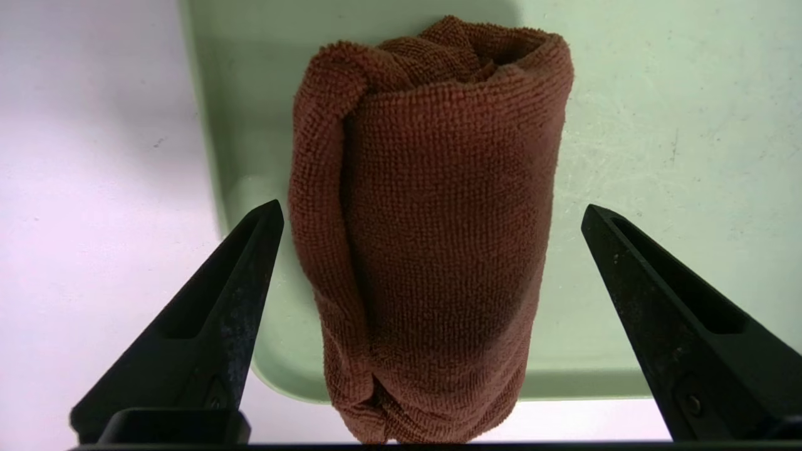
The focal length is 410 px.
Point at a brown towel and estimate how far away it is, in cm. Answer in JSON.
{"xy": [430, 111], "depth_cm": 7.7}
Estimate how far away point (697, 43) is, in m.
0.128
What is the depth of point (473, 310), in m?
0.100
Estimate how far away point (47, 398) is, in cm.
19.0
